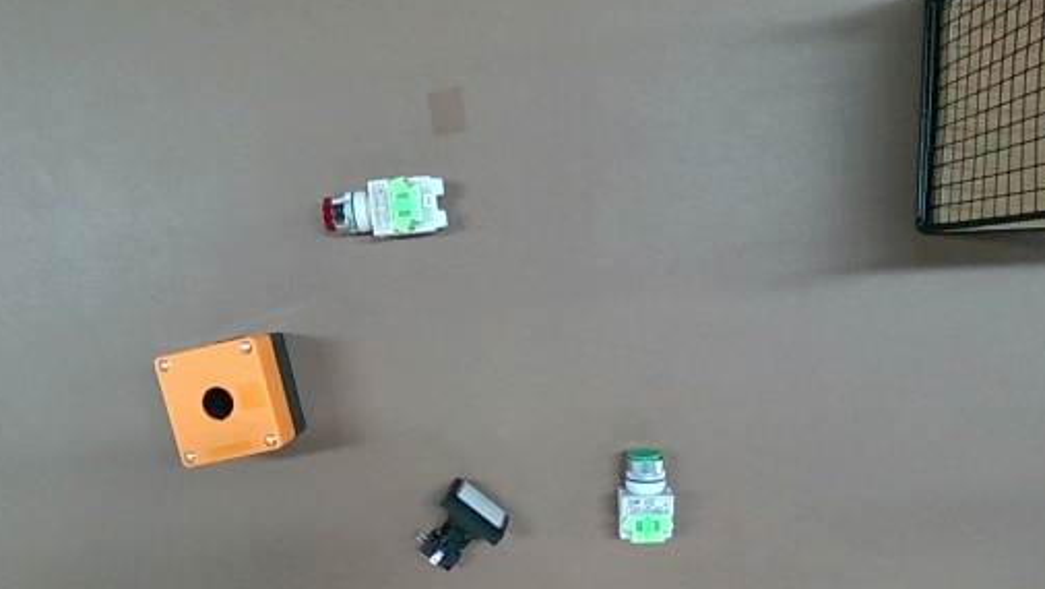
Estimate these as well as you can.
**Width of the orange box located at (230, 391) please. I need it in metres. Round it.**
0.08 m.

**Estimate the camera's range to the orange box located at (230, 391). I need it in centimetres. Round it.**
53 cm.

